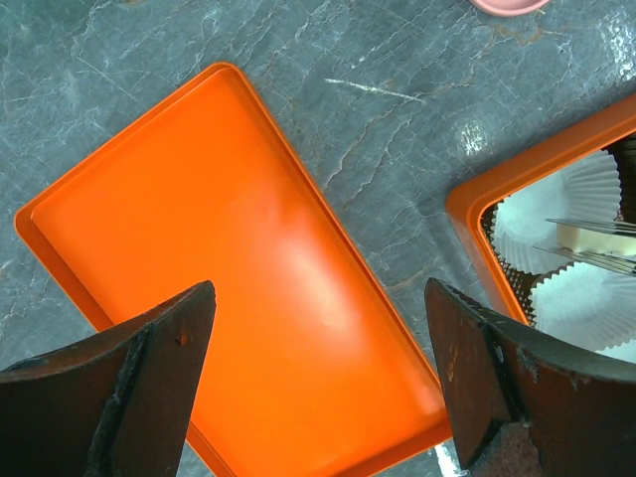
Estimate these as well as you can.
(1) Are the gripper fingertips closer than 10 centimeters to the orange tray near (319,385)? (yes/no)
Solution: no
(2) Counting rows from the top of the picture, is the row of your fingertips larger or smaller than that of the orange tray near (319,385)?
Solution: smaller
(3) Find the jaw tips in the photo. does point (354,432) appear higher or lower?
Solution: lower
